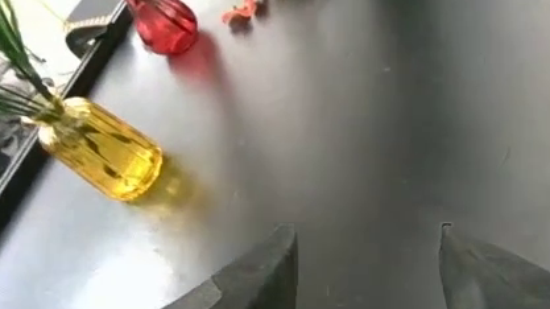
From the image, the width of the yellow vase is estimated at 0.058 m.
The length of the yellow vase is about 0.093 m.
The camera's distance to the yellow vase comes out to 0.355 m.
